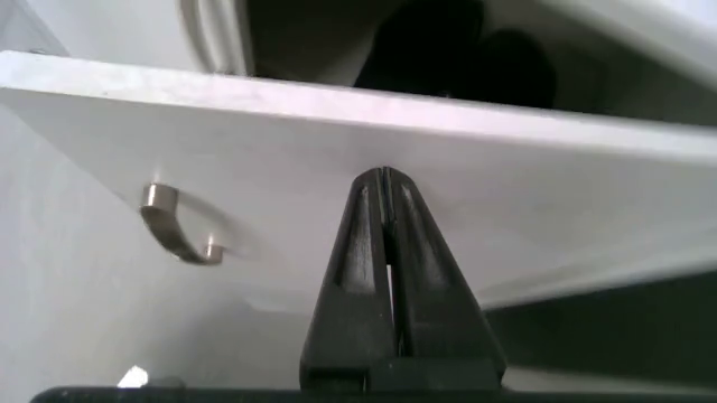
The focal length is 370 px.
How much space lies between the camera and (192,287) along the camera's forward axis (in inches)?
32.84

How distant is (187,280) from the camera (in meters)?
0.83

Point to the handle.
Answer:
(178, 228)

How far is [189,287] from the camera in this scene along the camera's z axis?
0.83 metres

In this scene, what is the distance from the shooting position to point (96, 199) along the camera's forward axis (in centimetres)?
86.1
